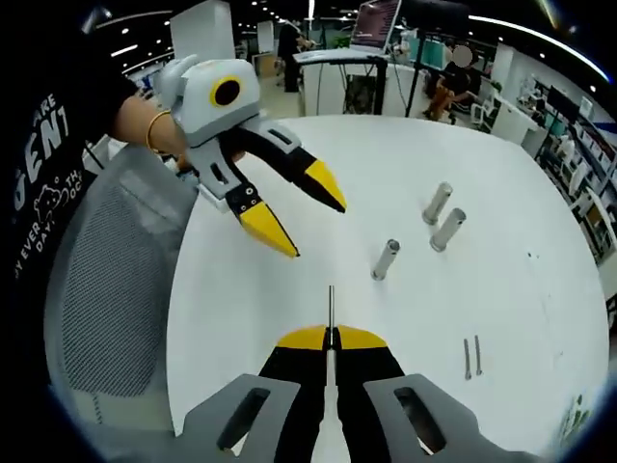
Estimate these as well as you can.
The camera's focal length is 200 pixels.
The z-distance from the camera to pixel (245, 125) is 16 centimeters.
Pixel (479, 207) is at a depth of 29 centimeters.
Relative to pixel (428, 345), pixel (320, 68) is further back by 122 centimeters.
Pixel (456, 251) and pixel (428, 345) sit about 14 centimeters from each other.
